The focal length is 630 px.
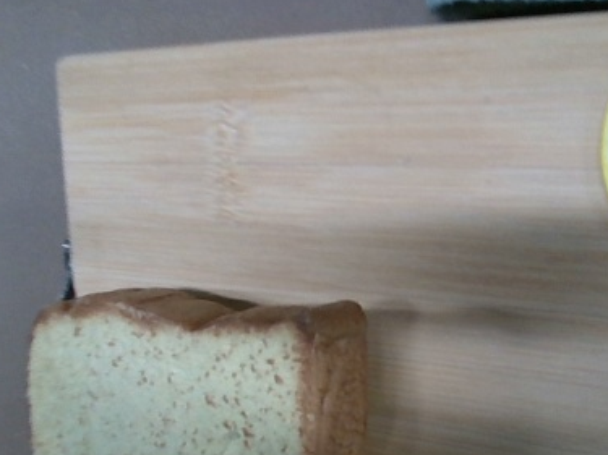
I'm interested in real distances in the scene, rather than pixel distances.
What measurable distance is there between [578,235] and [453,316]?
0.039 m

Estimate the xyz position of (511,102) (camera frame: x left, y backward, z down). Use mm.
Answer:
(-52, -156, -31)

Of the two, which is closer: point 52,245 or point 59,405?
point 59,405

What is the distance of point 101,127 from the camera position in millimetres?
219

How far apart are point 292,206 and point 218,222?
0.027 metres

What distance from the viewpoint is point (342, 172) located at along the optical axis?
7.06 inches

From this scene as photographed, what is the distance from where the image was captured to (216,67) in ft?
0.639

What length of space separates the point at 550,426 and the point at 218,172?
122 mm

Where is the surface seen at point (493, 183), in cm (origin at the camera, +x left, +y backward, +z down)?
(-4.9, -16.0, -1.1)

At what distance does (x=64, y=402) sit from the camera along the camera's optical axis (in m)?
0.187

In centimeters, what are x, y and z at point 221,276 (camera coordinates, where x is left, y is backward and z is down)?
(2.6, -20.2, 1.6)

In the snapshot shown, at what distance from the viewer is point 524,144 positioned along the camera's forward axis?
155mm

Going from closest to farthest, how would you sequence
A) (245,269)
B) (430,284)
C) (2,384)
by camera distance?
(430,284) → (245,269) → (2,384)

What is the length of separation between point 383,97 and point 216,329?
7.6cm

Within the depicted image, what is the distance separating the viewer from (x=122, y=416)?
17.4cm

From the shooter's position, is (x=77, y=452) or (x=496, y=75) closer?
(x=496, y=75)

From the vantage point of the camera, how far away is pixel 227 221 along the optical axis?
19.9cm

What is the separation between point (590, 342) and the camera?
0.151 m

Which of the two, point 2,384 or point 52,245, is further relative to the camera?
point 2,384

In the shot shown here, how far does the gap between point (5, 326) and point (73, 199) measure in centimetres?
7.7

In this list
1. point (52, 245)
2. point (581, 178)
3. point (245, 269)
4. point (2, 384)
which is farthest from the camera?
point (2, 384)

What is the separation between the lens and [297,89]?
0.602ft

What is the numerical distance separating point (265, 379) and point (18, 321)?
15.9cm
